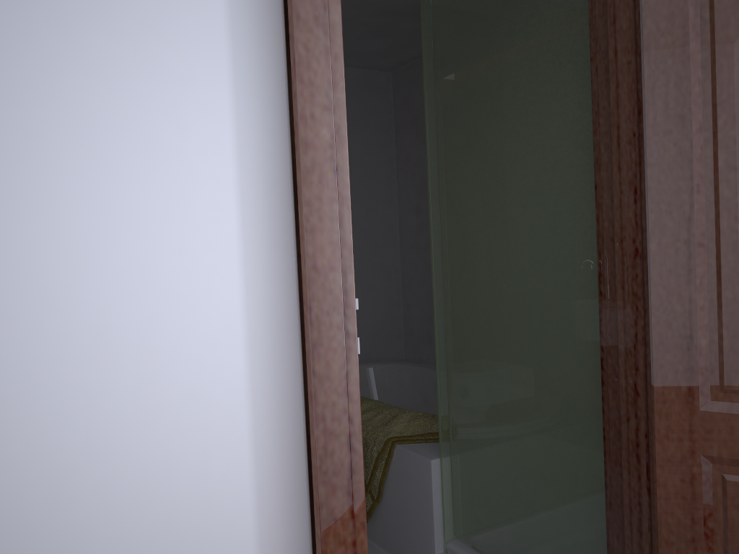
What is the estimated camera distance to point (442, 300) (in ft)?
7.10

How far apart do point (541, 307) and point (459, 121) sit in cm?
66

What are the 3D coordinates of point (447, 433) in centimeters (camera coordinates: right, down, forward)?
(26, 53, 218)

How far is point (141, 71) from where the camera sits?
2.80 ft

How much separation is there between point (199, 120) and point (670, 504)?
116 cm

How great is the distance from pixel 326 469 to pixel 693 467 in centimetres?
79

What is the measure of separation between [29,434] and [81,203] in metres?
0.29

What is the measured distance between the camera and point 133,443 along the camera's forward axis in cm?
85

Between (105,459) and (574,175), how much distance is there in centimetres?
128

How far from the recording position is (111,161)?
2.74 ft

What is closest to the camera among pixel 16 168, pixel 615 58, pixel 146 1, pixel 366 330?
pixel 16 168

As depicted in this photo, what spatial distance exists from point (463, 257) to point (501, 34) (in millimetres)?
671

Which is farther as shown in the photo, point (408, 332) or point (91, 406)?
point (408, 332)

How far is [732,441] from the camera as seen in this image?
1.23 m

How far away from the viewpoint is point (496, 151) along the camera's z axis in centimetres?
189

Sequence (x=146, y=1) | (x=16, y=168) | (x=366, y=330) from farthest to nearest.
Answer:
(x=366, y=330) → (x=146, y=1) → (x=16, y=168)

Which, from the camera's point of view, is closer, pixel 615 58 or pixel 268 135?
pixel 268 135

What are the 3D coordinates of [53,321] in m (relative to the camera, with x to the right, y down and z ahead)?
(-0.40, 0.06, 0.80)

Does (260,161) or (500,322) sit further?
(500,322)

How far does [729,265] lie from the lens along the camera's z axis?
1.22 meters

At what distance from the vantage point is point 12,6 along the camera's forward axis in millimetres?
778

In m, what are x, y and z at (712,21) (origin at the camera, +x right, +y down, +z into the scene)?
(0.65, -0.48, 1.21)

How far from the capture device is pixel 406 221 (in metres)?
4.11
